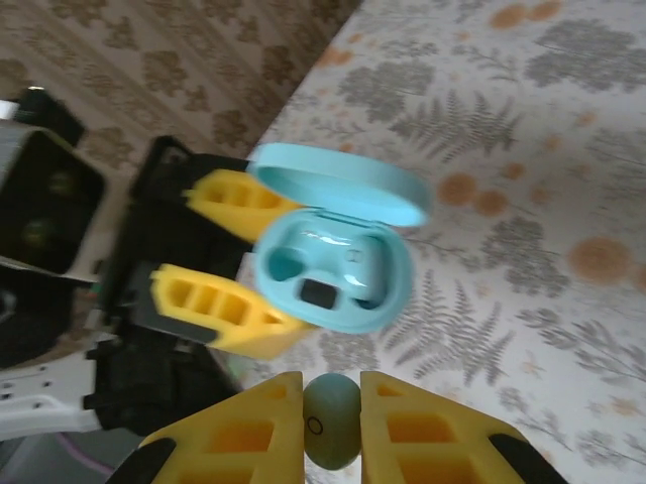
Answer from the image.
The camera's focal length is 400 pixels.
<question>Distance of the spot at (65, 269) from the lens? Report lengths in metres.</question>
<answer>Roughly 0.141 metres.</answer>
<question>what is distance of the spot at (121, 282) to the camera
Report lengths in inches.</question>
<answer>I'd say 6.6 inches.</answer>
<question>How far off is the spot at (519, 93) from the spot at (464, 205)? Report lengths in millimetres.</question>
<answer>141 millimetres</answer>
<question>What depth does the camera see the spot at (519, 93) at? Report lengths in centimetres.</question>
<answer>Looks like 42.2 centimetres.</answer>
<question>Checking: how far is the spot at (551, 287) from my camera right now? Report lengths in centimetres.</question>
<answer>The spot at (551, 287) sits about 32.8 centimetres away.</answer>
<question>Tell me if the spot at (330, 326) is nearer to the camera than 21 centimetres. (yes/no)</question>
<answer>yes</answer>
